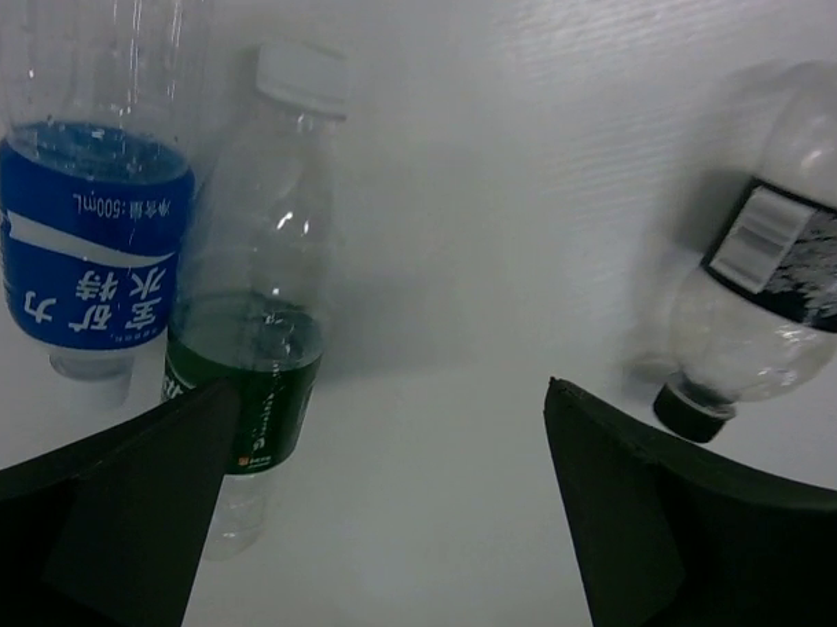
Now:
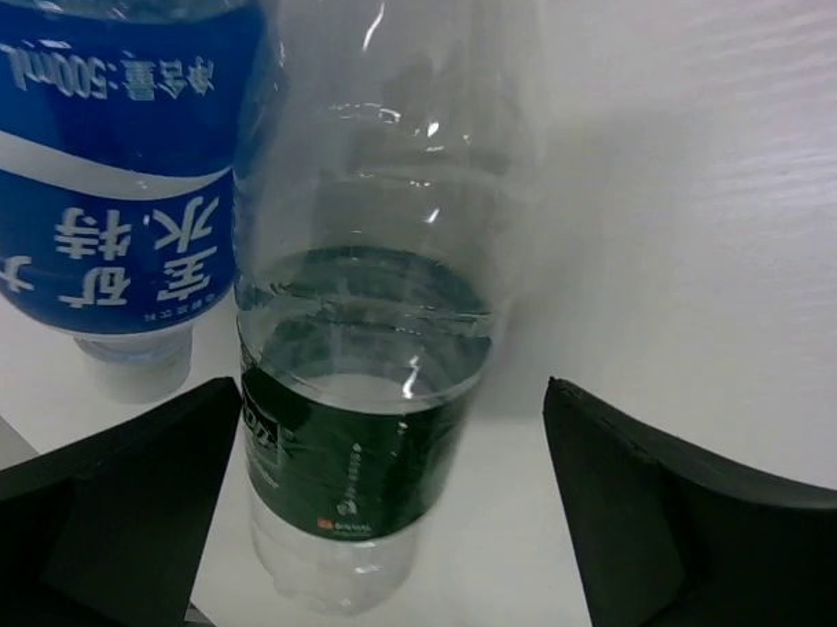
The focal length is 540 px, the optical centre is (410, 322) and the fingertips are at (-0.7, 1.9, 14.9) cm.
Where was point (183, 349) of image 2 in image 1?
[124, 375]
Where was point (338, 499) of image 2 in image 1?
[255, 438]
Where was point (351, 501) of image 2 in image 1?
[262, 438]
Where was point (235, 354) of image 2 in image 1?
[161, 369]
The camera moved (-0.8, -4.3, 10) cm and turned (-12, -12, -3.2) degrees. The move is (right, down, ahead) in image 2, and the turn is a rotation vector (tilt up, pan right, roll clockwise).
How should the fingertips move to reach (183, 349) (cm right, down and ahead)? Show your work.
Match in image 1: (124, 375)
Lens distortion: small
Corrected for the turn = (124, 375) rotated by (12, 12, 3.2) degrees = (256, 250)
Parallax in y = 250 - 349 = -99 px
Pixels from centre = 250 - 322 = -72 px
Depth = (focal length × move down - pixels from centre × move ahead) / parallax = (540 × (-4.3) - (-72) × 10) / (-99) = (-2322 - (-720)) / (-99) = -1602 / (-99) = 16.2 cm
Right of the camera = (x - centre x) × depth / focal length = (183 - 410) × 16.2 / 540 = -6.8 cm
Down from the camera = (y - centre y) × depth / focal length = (349 - 322) × 16.2 / 540 = 0.8 cm
From the fingertips = (right, down, depth) - fingertips = (-6.8, 0.8, 16.2) - (-0.7, 1.9, 14.9) = (-6.1, -1.1, 1.3) cm
Between the fingers? no
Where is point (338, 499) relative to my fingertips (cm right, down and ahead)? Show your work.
Match in image 1: (255, 438)
Lens distortion: small
Corrected for the turn = (255, 438) rotated by (12, 12, 3.2) degrees = (372, 316)
Parallax in y = 316 - 499 = -183 px
Pixels from centre = 316 - 322 = -6 px
Depth = (focal length × move down - pixels from centre × move ahead) / parallax = (540 × (-4.3) - (-6) × 10) / (-183) = (-2322 - (-60)) / (-183) = -2262 / (-183) = 12.4 cm
Right of the camera = (x - centre x) × depth / focal length = (338 - 410) × 12.4 / 540 = -1.7 cm
Down from the camera = (y - centre y) × depth / focal length = (499 - 322) × 12.4 / 540 = 4.1 cm
From the fingertips = (right, down, depth) - fingertips = (-1.7, 4.1, 12.4) - (-0.7, 1.9, 14.9) = (-1.0, 2.2, -2.5) cm
Between the fingers? maybe
